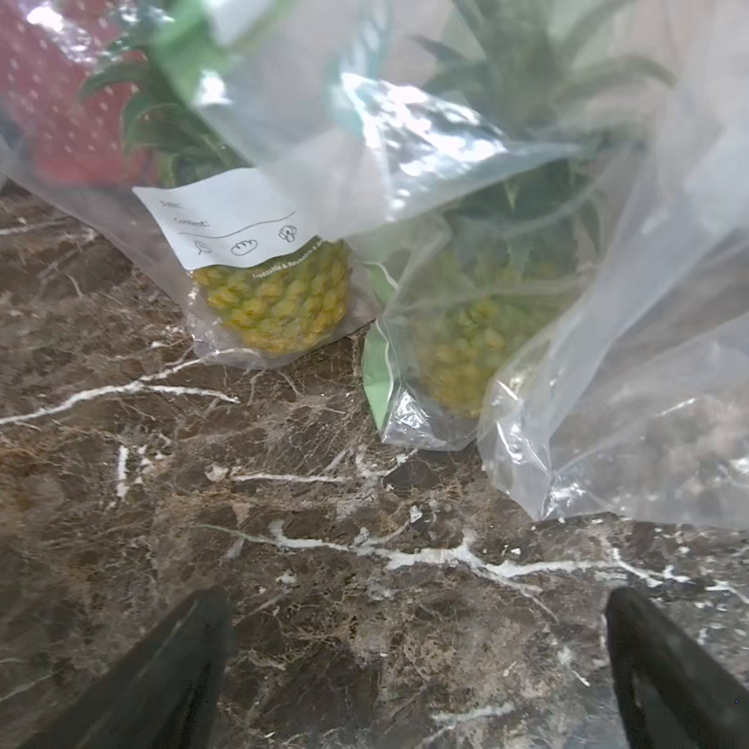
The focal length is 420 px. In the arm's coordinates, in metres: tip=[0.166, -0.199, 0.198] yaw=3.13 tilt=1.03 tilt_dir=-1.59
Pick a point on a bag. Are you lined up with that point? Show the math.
Bag: pixel (44, 79)
Spot straight below the gripper: (407, 638)
Gap right in the picture ≈ -0.150 m
Gap up in the picture ≈ 0.178 m
Picture right, in the arm's axes = (cos(yaw), sin(yaw)) = (cos(3.13), sin(3.13)) = (-1.000, 0.012)
Picture up, in the arm's axes = (-sin(yaw), cos(yaw)) = (-0.012, -1.000)
Move = gap right × picture right + gap up × picture up = -0.150 × (-1.000, 0.012) + 0.178 × (-0.012, -1.000) = (0.148, -0.180) m
Goal = tip + move = (0.166, -0.199) + (0.148, -0.180) = (0.314, -0.379) m
Length of the move = √(0.148² + (-0.180)²) = 0.233 m
Lined up (within 0.02 m)? 0.233 ≥ 0.02, so no
